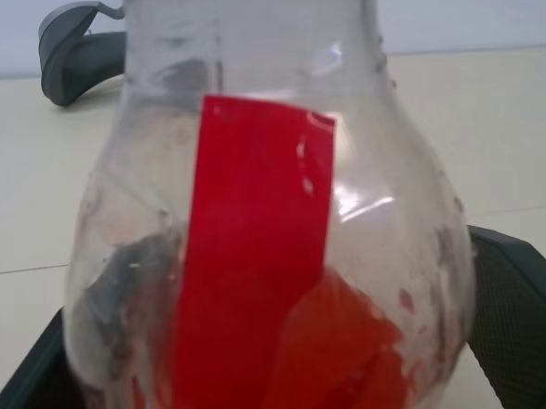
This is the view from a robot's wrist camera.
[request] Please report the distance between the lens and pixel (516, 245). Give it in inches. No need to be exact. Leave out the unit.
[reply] 3
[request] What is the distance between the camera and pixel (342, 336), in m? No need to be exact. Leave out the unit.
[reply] 0.07
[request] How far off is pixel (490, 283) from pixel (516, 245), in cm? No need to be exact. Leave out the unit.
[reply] 1
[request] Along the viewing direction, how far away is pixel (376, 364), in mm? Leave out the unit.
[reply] 71
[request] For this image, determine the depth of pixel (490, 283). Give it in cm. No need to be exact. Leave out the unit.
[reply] 7
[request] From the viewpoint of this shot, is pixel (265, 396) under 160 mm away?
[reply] Yes
